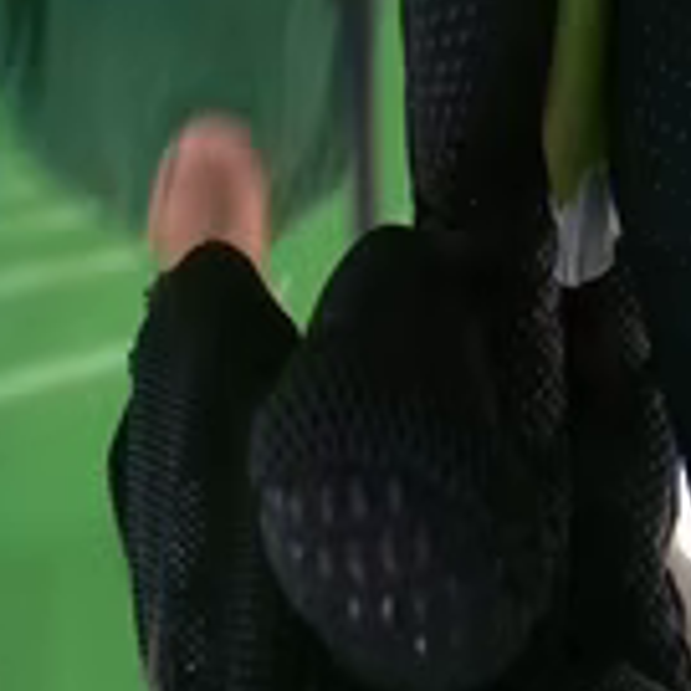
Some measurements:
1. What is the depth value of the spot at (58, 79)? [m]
0.66 m.
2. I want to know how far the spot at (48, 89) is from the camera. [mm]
662 mm.
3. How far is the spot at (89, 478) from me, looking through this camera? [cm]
120 cm.
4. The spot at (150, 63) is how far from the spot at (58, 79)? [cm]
10 cm.
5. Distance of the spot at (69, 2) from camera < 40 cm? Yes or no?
No.
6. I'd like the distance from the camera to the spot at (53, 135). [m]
0.68 m.
